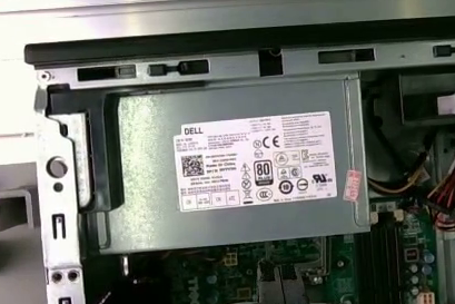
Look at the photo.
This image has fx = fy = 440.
Quick one: is the power supply under 0.1 m wide? Answer yes or no. -> Yes.
Okay, and how long is the power supply? Tell me briefly. -> 0.118 m end to end.
Estimate depth: the power supply. Tell me briefly. -> Depth: 0.216 m.
